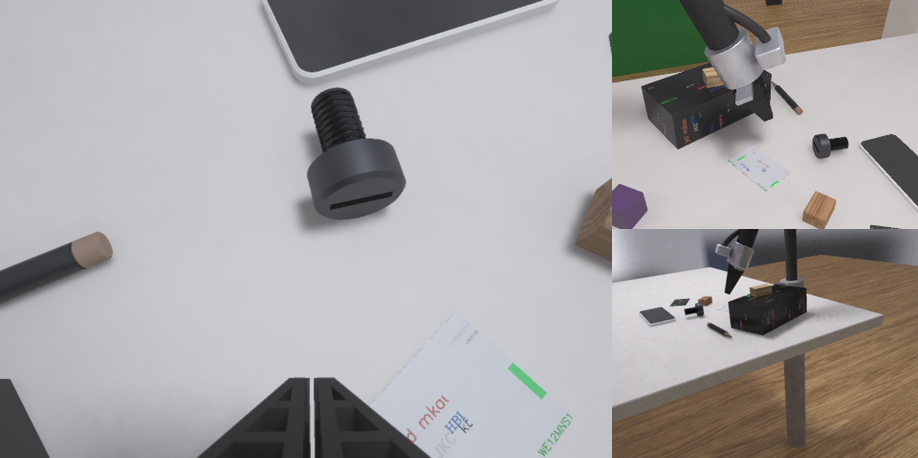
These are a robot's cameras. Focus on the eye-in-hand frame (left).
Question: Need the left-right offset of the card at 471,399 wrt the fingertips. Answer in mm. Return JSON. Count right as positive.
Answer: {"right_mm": 60}

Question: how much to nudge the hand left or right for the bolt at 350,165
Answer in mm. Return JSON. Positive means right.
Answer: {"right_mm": 14}

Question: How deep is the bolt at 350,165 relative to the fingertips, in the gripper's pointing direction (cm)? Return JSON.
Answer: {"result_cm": 6}

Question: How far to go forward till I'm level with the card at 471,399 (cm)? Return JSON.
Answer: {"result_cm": 5}

